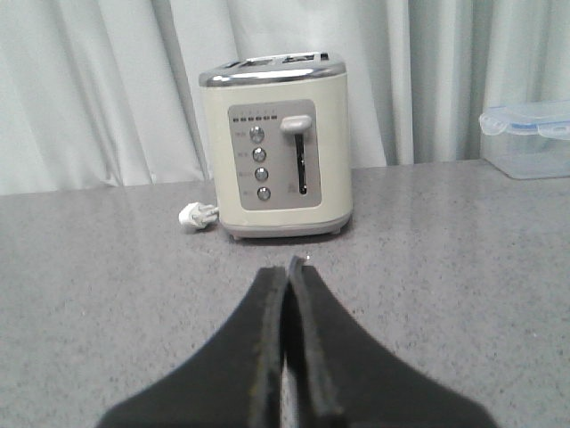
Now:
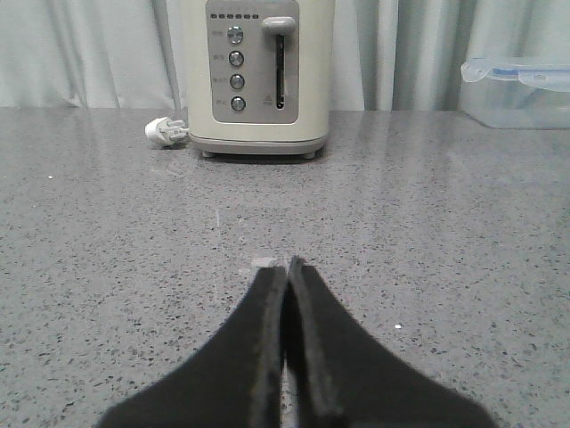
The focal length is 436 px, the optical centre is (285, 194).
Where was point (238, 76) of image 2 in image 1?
[262, 169]
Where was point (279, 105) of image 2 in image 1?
[302, 191]
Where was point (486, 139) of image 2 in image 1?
[512, 194]
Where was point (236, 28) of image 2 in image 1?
[257, 128]
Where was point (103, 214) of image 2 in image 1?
[147, 320]
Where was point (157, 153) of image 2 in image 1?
[191, 238]
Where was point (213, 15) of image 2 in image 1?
[235, 119]
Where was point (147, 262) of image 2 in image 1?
hidden
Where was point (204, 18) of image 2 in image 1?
[227, 122]
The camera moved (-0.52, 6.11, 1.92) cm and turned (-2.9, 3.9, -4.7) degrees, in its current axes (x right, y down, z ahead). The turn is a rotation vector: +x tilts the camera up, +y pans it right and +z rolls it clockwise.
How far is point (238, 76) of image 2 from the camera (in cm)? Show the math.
In image 1: (262, 169)
Lens distortion: small
With the camera's turn undone = (262, 169) rotated by (2.9, -3.9, 4.7) degrees = (235, 144)
Parallax in y = 144 - 76 = 68 px
Pixels from centre = 144 - 194 = -50 px
Depth = (focal length * move down - pixels from centre * move ahead) / parallax = (436 * 6.11 - (-50) * 1.92) / 68 = (2663.96 - (-96)) / 68 = 2759.96 / 68 = 40.6 cm
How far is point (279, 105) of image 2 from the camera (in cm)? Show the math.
In image 1: (302, 191)
Lens distortion: small
With the camera's turn undone = (302, 191) rotated by (2.9, -3.9, 4.7) degrees = (273, 169)
Parallax in y = 169 - 105 = 64 px
Pixels from centre = 169 - 194 = -25 px
Depth = (focal length * move down - pixels from centre * move ahead) / parallax = (436 * 6.11 - (-25) * 1.92) / 64 = (2663.96 - (-48)) / 64 = 2711.96 / 64 = 42.4 cm
